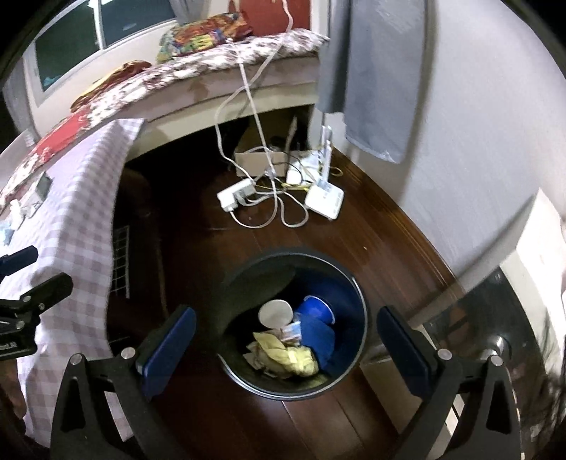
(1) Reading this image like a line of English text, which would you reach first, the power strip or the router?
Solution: The power strip.
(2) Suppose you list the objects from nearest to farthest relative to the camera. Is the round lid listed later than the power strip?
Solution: No.
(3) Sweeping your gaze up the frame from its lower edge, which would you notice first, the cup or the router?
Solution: The cup.
